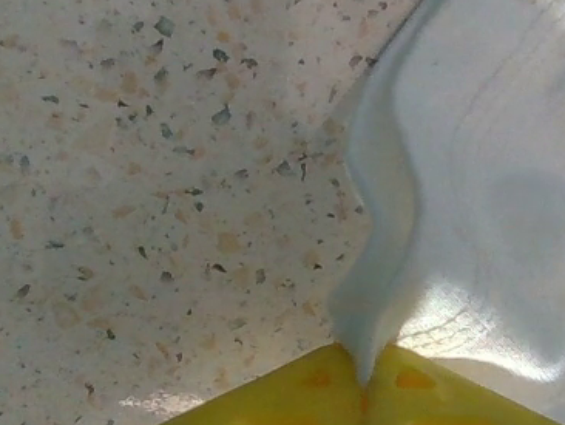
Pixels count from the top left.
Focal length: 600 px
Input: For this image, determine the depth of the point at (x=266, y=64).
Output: 10.2 centimetres.
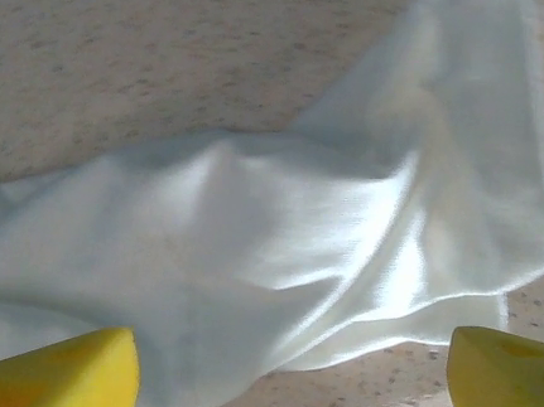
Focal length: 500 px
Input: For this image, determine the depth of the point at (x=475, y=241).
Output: 18.3 centimetres.
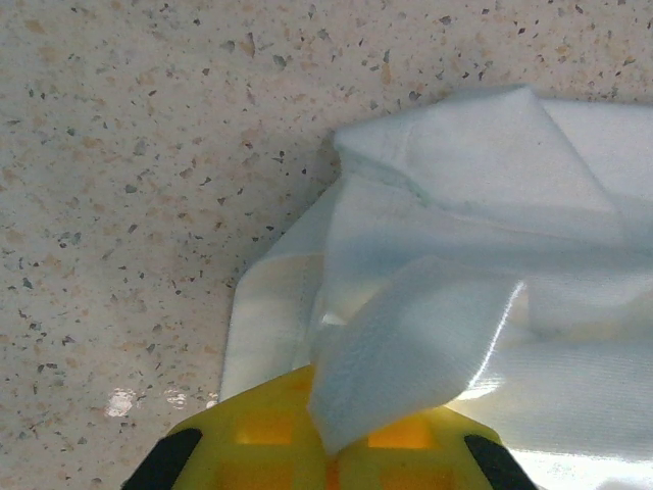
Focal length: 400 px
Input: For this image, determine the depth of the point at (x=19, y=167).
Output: 10.7 centimetres.
